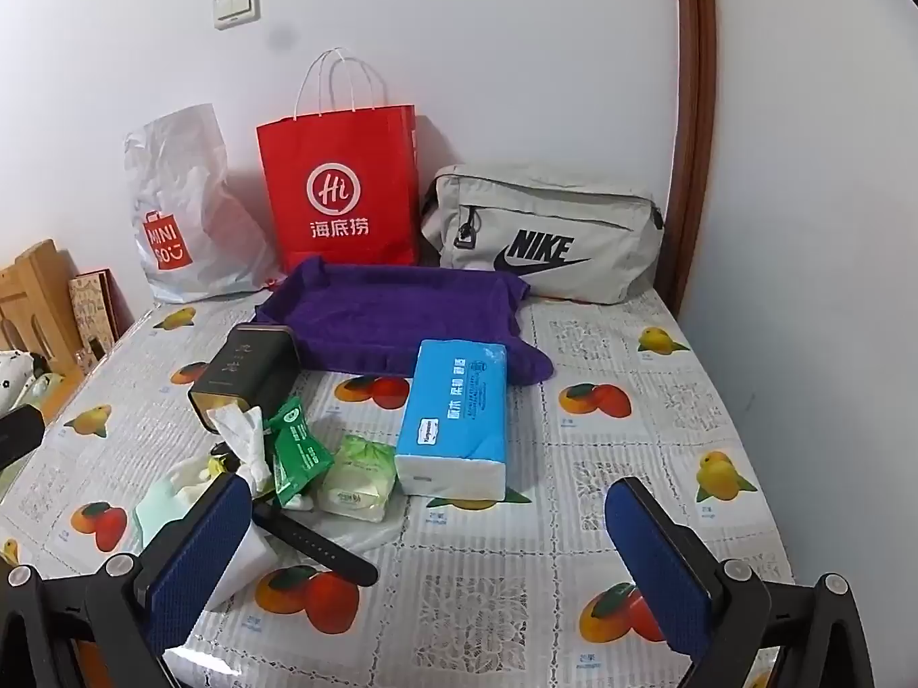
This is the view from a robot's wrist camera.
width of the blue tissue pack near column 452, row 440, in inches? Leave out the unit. 3.4
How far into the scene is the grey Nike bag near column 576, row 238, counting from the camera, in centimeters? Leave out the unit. 56.2
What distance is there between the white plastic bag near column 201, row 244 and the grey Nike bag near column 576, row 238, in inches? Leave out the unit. 22.4
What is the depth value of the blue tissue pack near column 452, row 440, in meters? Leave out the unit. 0.325
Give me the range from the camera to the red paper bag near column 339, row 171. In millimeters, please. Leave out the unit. 573
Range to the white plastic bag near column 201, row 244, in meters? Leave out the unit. 0.562
